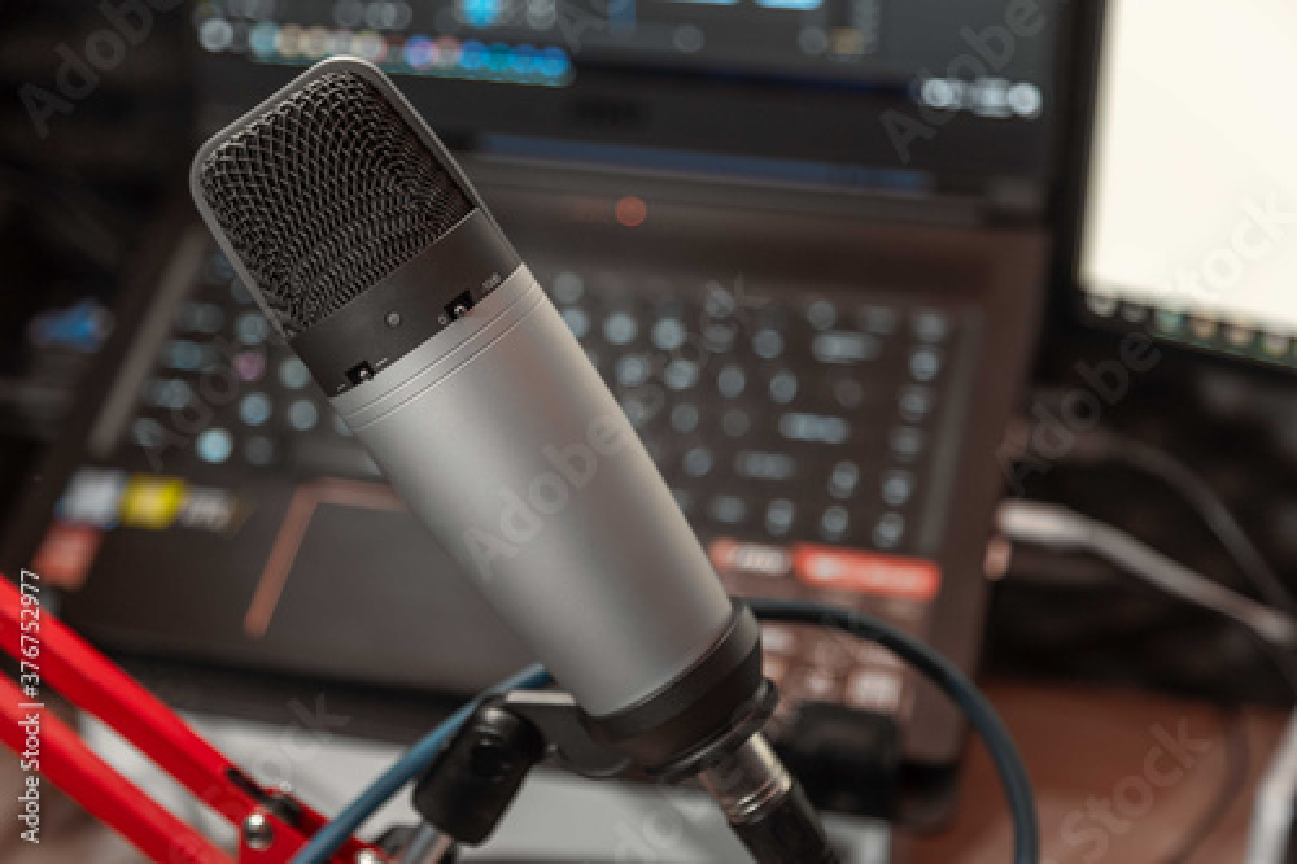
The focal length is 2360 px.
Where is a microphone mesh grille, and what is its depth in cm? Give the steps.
Pixel: (328, 198)
Edges: (234, 247), (424, 146)
Span in pixels = sqrt((424 - 234)**2 + (247 - 146)**2) = 215 px
Actual span ~ 4.9 cm
Distance from the camera = focal length * actual span / span in pixels = 2360 * 4.9 / 215 = 53.8 cm
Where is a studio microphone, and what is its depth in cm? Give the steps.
Pixel: (496, 426)
Edges: (263, 107), (800, 847)
Span in pixels = sqrt((800 - 263)**2 + (847 - 107)**2) = 914 px
Actual span ~ 20.9 cm
Distance from the camera = focal length * actual span / span in pixels = 2360 * 20.9 / 914 = 54.0 cm
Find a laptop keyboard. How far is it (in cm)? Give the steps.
Pixel: (675, 382)
Edges: (146, 382), (940, 413)
Span in pixels = sqrt((940 - 146)**2 + (413 - 382)**2) = 795 px
Actual span ~ 29.5 cm
Distance from the camera = focal length * actual span / span in pixels = 2360 * 29.5 / 795 = 87.6 cm
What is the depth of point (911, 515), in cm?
83.5
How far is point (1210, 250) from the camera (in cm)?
80.3
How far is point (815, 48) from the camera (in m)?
0.91
